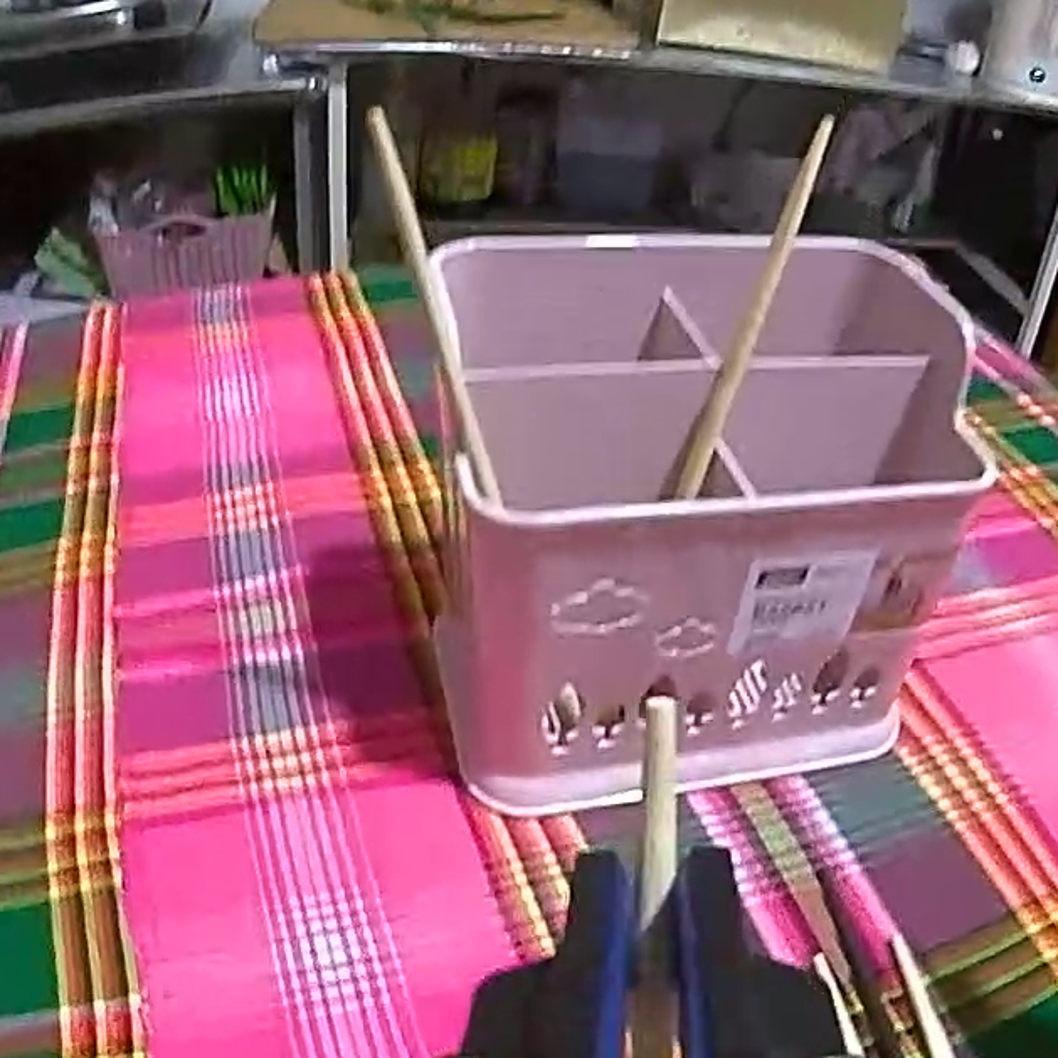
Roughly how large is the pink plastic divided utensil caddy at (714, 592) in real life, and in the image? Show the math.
Real size ≈ 16.9 cm
Opposite edges: (712, 240), (716, 785)
Size in pixels = √((716 - 712)² + (785 - 240)²) = 545 px
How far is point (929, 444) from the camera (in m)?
0.30
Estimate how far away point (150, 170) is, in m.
1.07
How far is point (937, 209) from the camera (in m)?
1.63
